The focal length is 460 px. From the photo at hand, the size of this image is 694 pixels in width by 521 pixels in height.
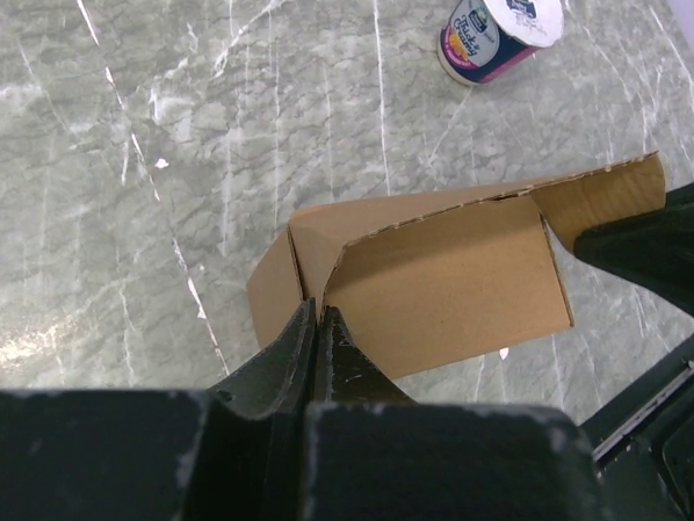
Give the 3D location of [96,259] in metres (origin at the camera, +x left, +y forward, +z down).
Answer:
(0.124, 0.221, -0.001)

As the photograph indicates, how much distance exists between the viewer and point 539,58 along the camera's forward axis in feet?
1.307

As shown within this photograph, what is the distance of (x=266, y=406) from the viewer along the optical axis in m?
0.070

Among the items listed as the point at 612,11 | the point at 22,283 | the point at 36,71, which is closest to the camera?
the point at 22,283

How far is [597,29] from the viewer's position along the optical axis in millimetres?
446

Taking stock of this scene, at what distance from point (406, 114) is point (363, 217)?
20.5cm

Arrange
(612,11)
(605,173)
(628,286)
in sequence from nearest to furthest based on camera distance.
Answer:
(605,173), (628,286), (612,11)

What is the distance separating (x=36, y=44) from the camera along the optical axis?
23.3 centimetres

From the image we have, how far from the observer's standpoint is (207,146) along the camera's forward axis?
10.15 inches

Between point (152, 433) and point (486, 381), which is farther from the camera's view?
point (486, 381)

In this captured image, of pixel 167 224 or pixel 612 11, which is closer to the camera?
pixel 167 224

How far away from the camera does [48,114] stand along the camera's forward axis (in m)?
0.228

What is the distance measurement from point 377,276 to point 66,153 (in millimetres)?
176

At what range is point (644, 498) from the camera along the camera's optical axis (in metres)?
0.327

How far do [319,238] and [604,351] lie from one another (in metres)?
0.302

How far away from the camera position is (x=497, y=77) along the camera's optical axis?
1.122 ft

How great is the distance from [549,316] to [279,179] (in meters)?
0.166

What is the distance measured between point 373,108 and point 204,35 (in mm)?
116

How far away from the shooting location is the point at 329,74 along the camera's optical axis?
0.304 metres

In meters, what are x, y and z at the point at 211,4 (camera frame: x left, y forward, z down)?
(0.084, 0.280, -0.160)

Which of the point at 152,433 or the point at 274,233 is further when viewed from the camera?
the point at 274,233

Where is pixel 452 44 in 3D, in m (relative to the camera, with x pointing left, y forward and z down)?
(-0.075, 0.326, -0.155)

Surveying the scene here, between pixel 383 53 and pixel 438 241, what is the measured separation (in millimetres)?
208
